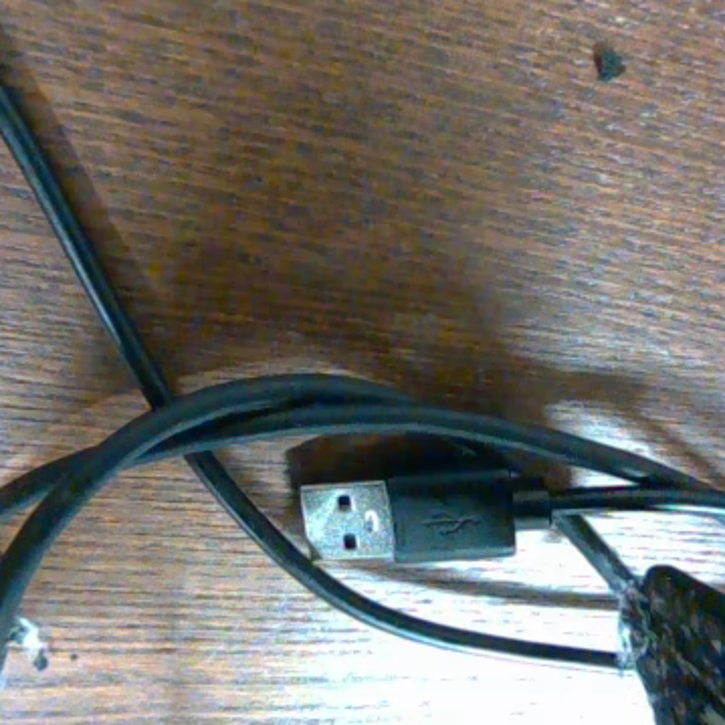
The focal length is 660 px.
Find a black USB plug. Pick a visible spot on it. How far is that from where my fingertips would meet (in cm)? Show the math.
Where the fingertips would meet: at (328, 594), depth ≈ 9.5 cm
Black USB plug: at (410, 520), depth ≈ 9.5 cm
Forward = object depth − fingertip depth = 9.5 − 9.5 = 0.0 cm
Right of the fingertips ≈ 1.2 cm
Down from the fingertips ≈ -1.1 cm
Straight-line distance = √(forward² + right² + down²) = √(0.0² + 1.2² + (-1.1)²) = 1.6 cm
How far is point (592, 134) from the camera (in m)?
0.09
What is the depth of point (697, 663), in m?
0.08
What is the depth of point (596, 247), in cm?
9.2
